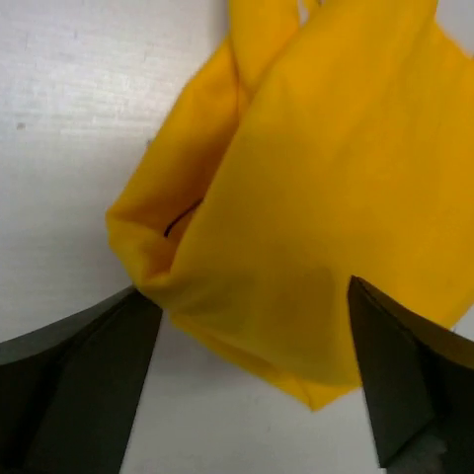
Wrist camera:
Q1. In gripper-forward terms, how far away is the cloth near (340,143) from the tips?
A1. About 0.068 m, forward only.

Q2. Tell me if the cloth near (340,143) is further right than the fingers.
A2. Yes.

